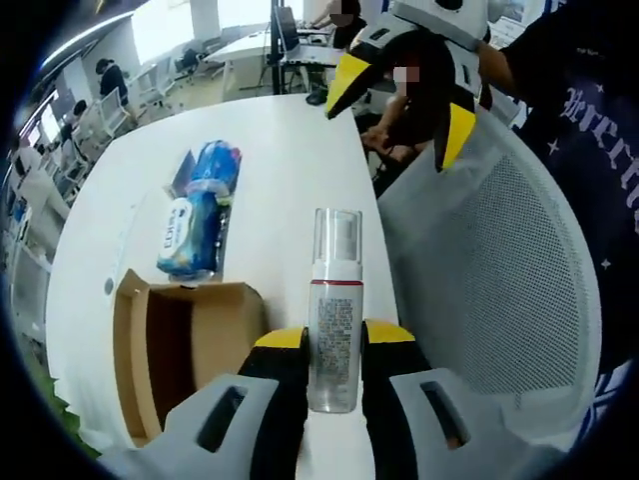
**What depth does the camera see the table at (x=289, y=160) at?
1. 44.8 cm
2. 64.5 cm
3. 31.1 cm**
1

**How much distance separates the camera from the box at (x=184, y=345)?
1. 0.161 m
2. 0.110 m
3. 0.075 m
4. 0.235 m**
4

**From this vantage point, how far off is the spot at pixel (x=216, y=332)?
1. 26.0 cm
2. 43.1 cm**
1

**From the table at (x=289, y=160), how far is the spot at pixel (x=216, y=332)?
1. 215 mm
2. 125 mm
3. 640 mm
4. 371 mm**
4

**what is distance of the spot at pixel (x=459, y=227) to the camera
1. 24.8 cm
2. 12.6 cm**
1

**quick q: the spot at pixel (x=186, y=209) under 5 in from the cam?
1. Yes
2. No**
2

